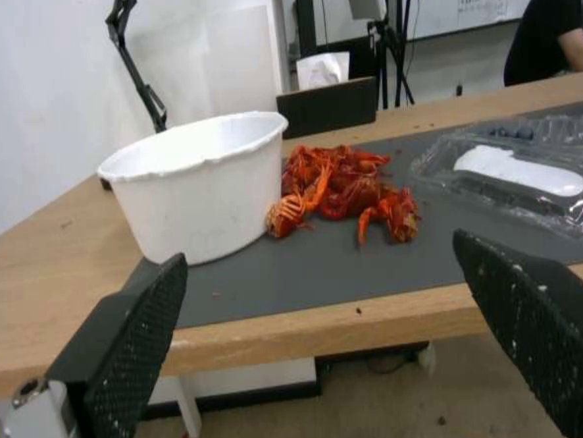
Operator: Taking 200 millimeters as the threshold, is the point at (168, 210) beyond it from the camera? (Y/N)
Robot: Y.
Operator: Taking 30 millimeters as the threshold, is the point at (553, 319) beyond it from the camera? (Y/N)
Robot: Y.
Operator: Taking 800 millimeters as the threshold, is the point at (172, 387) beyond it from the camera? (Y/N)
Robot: Y.
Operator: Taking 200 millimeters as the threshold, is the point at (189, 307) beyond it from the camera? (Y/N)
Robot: Y.
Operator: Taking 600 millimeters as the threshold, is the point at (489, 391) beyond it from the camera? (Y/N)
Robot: Y.
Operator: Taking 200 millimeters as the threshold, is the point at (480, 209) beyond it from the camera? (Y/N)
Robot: Y.
